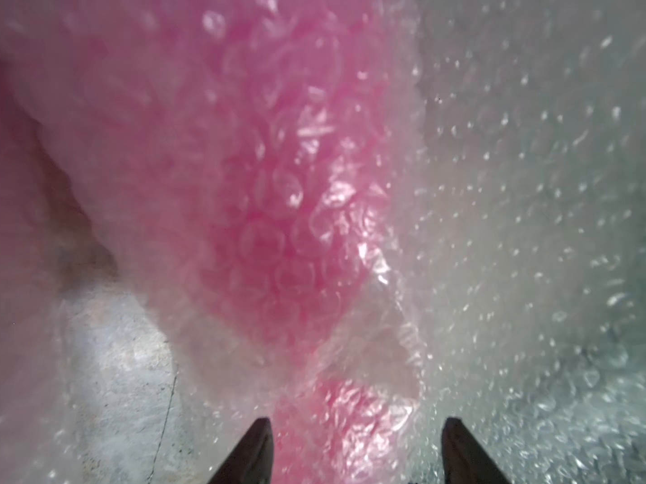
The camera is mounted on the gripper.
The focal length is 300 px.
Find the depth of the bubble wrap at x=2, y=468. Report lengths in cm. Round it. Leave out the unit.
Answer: 12
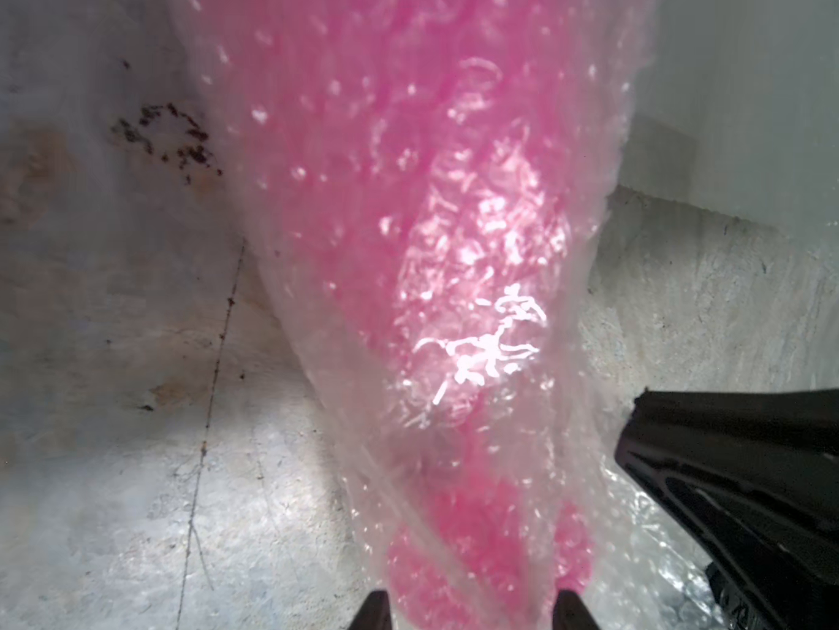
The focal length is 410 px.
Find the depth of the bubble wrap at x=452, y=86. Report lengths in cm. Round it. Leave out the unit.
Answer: 7
